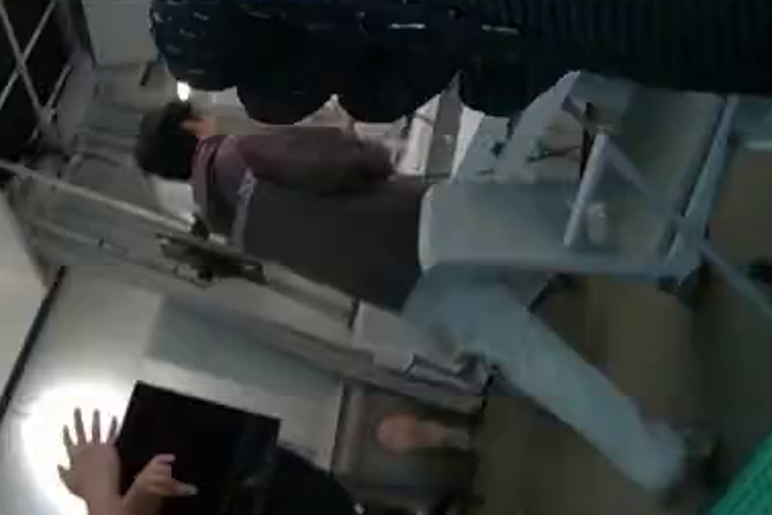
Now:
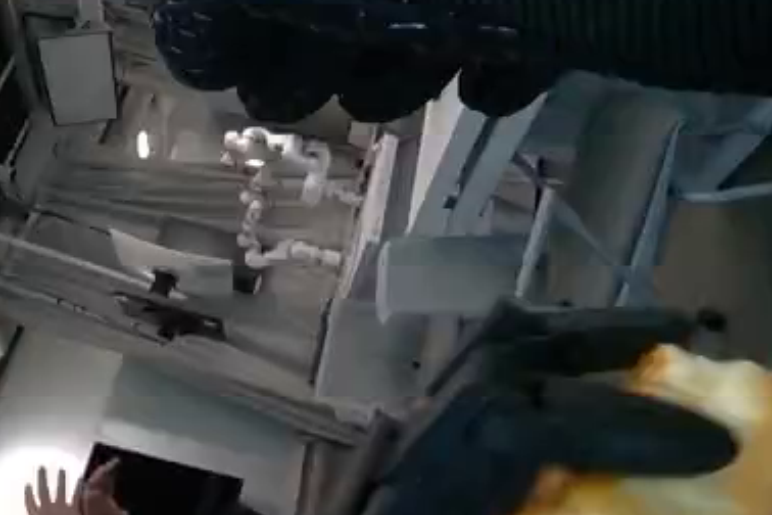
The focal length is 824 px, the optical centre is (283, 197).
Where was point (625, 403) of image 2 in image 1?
moved
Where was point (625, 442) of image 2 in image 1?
moved
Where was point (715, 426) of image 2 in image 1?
moved
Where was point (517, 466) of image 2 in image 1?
moved
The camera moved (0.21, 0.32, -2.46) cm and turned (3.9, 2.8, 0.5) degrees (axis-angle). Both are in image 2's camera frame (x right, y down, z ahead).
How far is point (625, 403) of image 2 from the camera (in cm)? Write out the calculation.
Same point in image 1: it moved, so can't triangulate
Estimated depth ≈ 16.2 cm
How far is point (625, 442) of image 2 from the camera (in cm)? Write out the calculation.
Same point in image 1: it moved, so can't triangulate
Estimated depth ≈ 15.9 cm
